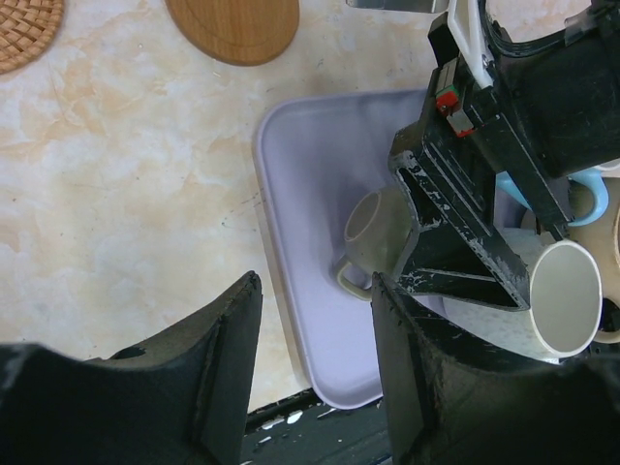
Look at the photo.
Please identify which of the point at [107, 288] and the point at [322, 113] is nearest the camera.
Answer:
The nearer one is the point at [107, 288].
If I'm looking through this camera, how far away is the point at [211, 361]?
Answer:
8.0 cm from the camera.
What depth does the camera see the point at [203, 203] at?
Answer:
Roughly 24.3 cm from the viewpoint.
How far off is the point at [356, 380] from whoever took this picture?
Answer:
27.9 cm, roughly.
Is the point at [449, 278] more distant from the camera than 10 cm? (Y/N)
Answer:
Y
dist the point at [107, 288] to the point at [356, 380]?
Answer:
About 18.1 cm apart.
